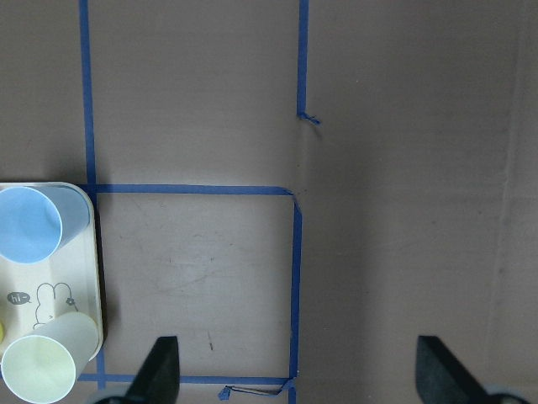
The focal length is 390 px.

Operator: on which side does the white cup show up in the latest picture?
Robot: Left.
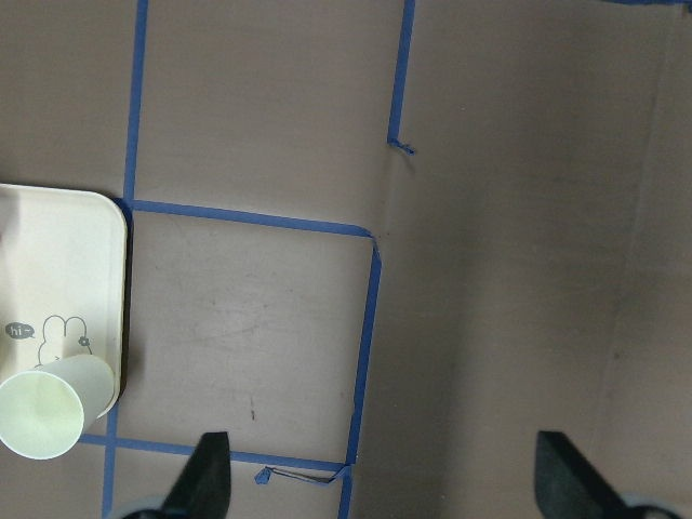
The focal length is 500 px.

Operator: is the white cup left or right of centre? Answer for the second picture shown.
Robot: Left.
